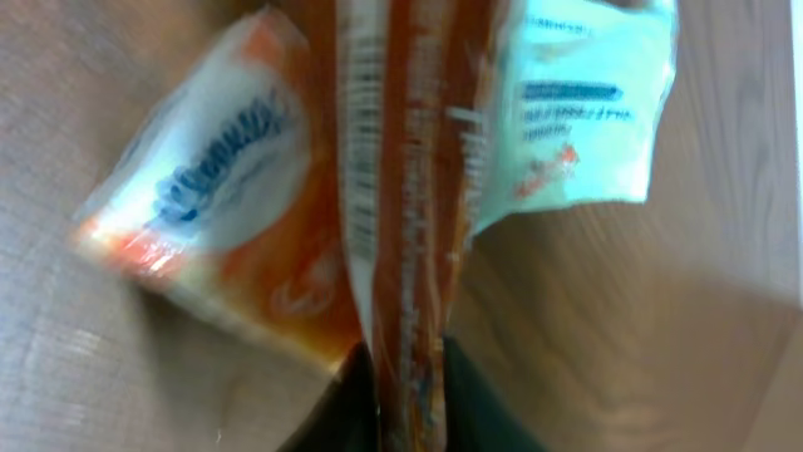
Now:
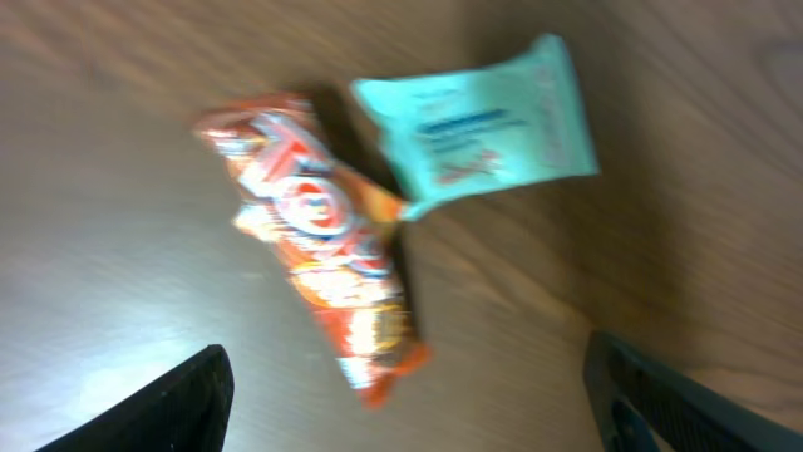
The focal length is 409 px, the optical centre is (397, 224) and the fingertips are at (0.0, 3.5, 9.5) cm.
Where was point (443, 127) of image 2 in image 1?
[542, 92]
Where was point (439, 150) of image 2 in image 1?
[528, 132]
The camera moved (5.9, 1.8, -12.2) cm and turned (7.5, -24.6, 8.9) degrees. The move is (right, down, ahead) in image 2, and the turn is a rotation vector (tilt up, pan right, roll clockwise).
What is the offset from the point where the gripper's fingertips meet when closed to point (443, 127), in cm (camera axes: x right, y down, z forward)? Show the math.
Match in image 1: (542, 92)
Lens distortion: small
Without the rotation = (542, 92) rotated by (-7.5, 24.6, -8.9) degrees = (752, 80)
Disparity in x = 752 - 443 = 309 px
Pixels from centre = 752 - 397 = 355 px
Depth = (focal length * move right - pixels from centre * move ahead) / disparity = (409 * 5.9 - 355 * (-12.2)) / 309 = (2413.1 - (-4331)) / 309 = 6744.1 / 309 = 21.8 cm
Right of the camera = (x - centre x) * depth / focal length = (443 - 397) * 21.8 / 409 = 2.5 cm
Down from the camera = (y - centre y) * depth / focal length = (127 - 224) * 21.8 / 409 = -5.2 cm
From the fingertips = (right, down, depth) - fingertips = (2.5, -5.2, 21.8) - (0.0, 3.5, 9.5) = (2.5, -8.7, 12.3) cm
Is that point where the fingertips would close? no
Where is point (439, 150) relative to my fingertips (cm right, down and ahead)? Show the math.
Match in image 1: (528, 132)
Lens distortion: small
Without the rotation = (528, 132) rotated by (-7.5, 24.6, -8.9) degrees = (743, 131)
Disparity in x = 743 - 439 = 304 px
Pixels from centre = 743 - 397 = 346 px
Depth = (focal length * move right - pixels from centre * move ahead) / disparity = (409 * 5.9 - 346 * (-12.2)) / 304 = (2413.1 - (-4221.2)) / 304 = 6634.3 / 304 = 21.8 cm
Right of the camera = (x - centre x) * depth / focal length = (439 - 397) * 21.8 / 409 = 2.2 cm
Down from the camera = (y - centre y) * depth / focal length = (150 - 224) * 21.8 / 409 = -3.9 cm
From the fingertips = (right, down, depth) - fingertips = (2.2, -3.9, 21.8) - (0.0, 3.5, 9.5) = (2.2, -7.4, 12.3) cm
Is that point where the fingertips would close? no
